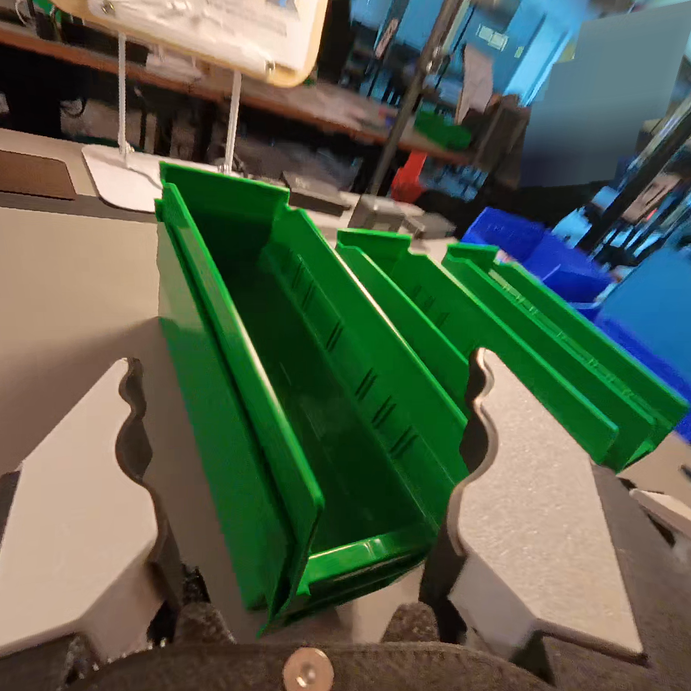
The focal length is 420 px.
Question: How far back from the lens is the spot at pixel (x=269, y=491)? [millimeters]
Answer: approximately 166 mm

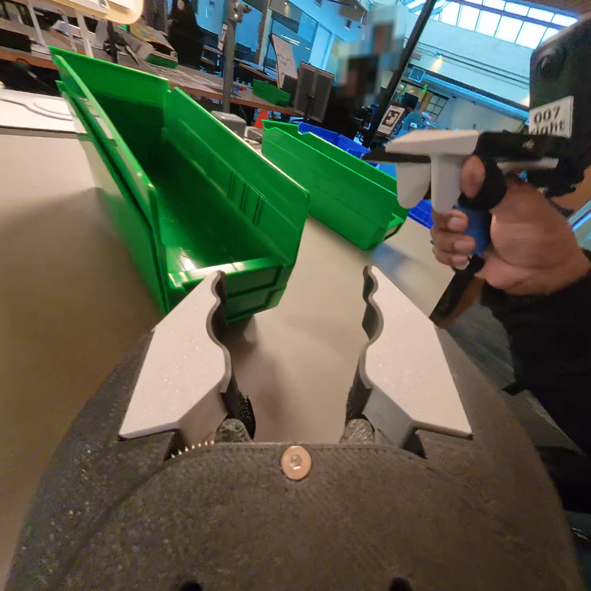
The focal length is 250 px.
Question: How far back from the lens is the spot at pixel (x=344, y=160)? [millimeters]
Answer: approximately 476 mm

